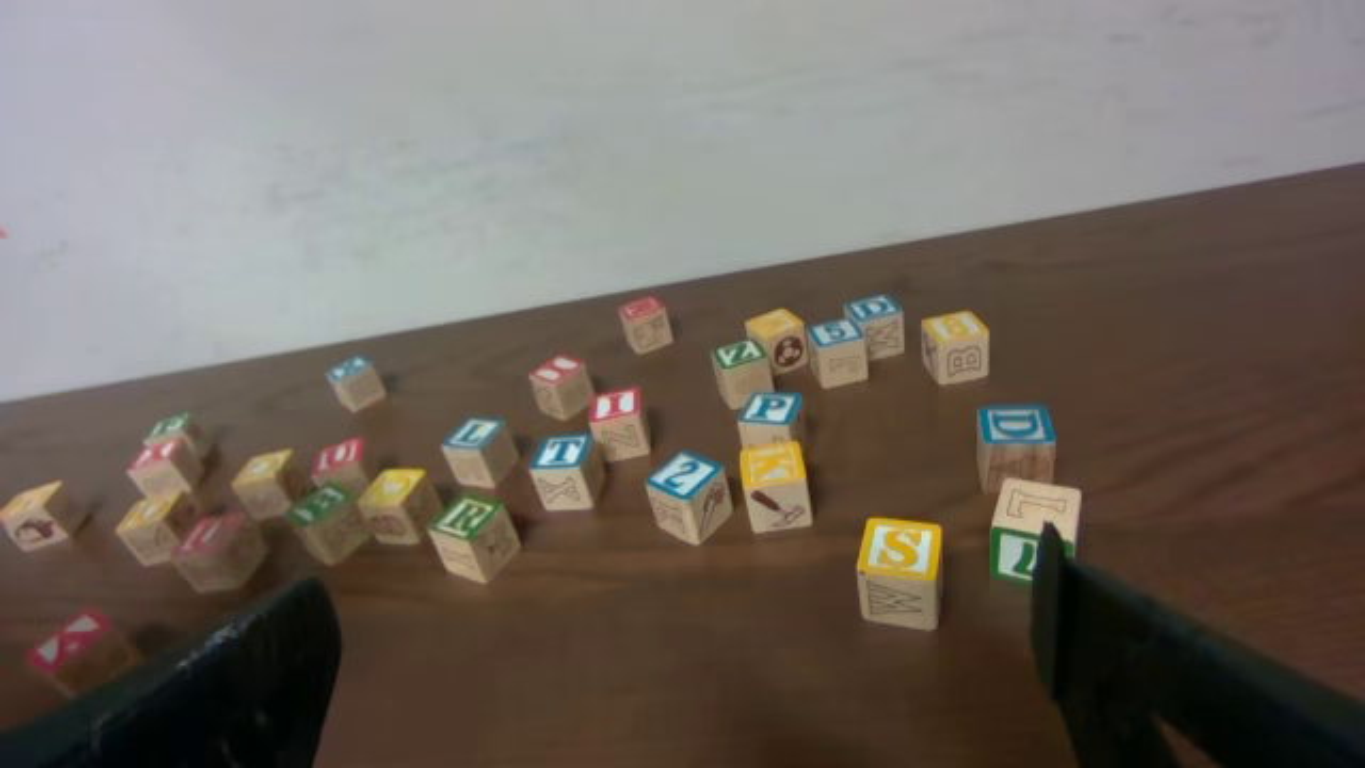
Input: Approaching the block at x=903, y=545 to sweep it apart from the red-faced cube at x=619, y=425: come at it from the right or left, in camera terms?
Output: Left.
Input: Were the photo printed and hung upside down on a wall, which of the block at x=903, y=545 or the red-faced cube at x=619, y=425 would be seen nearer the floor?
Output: The red-faced cube.
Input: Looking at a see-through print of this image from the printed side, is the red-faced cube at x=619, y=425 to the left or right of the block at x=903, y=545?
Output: Left.
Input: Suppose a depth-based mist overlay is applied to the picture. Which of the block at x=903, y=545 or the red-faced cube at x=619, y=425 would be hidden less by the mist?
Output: The block.
